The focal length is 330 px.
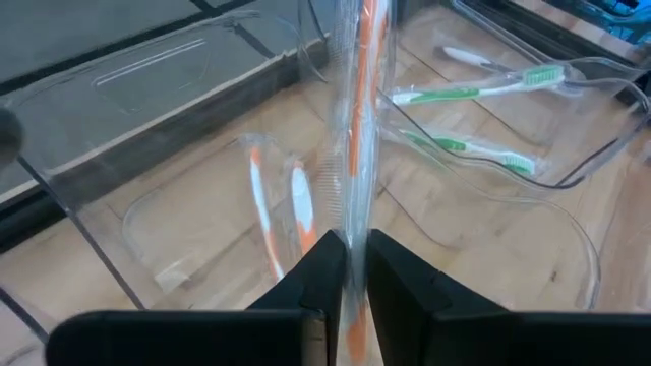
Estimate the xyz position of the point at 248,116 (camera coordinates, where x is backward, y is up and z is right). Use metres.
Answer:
(-0.310, 0.066, -0.074)

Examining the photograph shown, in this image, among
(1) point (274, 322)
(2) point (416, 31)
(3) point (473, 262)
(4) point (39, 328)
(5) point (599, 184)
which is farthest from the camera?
(2) point (416, 31)

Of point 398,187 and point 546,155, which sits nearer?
point 398,187

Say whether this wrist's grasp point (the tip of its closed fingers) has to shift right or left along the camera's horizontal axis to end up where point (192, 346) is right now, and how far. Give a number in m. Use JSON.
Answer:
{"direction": "left", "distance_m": 0.024}

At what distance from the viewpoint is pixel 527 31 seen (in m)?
0.482

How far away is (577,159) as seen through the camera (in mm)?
351

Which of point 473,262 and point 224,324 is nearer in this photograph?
point 224,324

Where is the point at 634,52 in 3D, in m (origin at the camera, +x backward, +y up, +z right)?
(-0.490, 0.201, 0.460)

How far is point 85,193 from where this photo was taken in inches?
9.44

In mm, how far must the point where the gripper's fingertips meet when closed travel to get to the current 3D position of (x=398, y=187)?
189

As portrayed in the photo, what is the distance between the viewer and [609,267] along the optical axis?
27.8 cm

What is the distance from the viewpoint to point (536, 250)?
276 mm

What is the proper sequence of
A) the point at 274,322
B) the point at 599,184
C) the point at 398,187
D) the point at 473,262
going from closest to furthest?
the point at 274,322 < the point at 473,262 < the point at 398,187 < the point at 599,184

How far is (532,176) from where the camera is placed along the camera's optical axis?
1.069ft

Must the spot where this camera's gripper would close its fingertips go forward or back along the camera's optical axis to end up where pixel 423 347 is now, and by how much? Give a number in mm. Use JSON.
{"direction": "back", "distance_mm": 49}

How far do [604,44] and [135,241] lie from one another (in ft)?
2.198

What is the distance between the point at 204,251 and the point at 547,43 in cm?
53.3

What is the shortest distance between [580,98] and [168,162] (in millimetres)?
488

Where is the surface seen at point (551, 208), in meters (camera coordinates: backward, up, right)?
(-0.306, -0.021, 0.210)

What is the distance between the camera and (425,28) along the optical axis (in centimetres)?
45.4

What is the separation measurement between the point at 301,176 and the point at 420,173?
111 mm

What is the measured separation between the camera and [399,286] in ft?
0.235

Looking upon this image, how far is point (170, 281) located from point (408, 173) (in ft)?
0.692

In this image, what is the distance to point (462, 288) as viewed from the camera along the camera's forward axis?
6.7cm

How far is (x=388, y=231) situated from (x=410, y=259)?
18.6cm

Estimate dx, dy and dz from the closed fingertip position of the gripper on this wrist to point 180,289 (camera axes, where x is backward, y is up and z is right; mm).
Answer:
(-105, -49, -107)

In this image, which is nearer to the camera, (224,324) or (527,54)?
(224,324)
